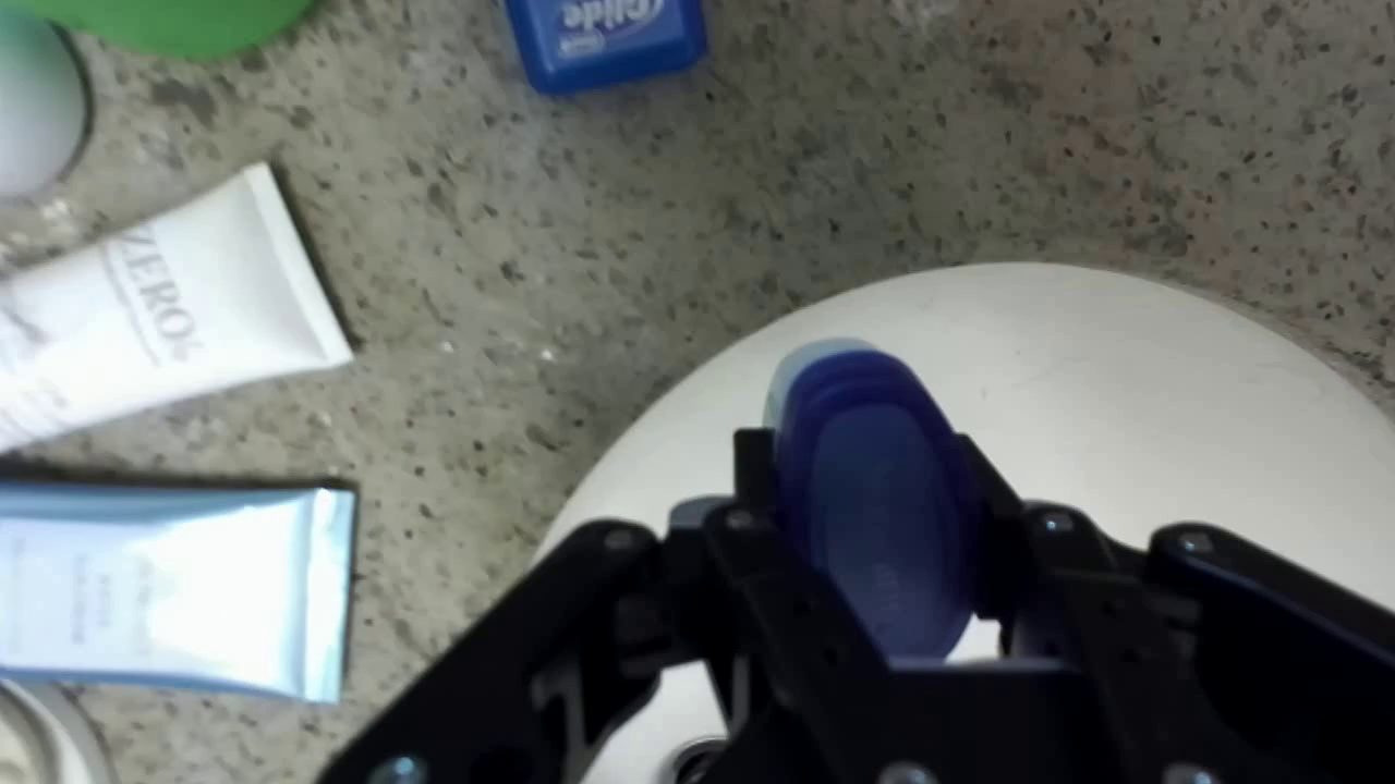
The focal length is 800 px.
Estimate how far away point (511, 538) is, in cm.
20.3
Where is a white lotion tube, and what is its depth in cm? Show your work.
Position in the image: (177, 314)
Edges: (131, 228), (175, 400)
Span in the image = √((175 − 131)² + (400 − 228)²) = 178 px
Physical span ≈ 3.7 cm
Depth = focal length × physical span / span in the image = 800 × 3.7 / 178 = 16.6 cm
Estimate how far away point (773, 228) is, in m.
0.20
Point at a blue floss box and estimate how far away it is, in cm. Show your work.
Position in the image: (593, 41)
Edges: (519, 47), (706, 47)
Span in the image = 706 − 519 = 187 px
Physical span ≈ 3.9 cm
Depth = focal length × physical span / span in the image = 800 × 3.9 / 187 = 16.7 cm
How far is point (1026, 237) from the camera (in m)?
0.20
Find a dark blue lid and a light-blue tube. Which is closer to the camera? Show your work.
Dark blue lid: at (878, 510), depth ≈ 13.7 cm
Light-blue tube: at (177, 586), depth ≈ 18.2 cm
Depths: 13.7 < 18.2
Answer: dark blue lid
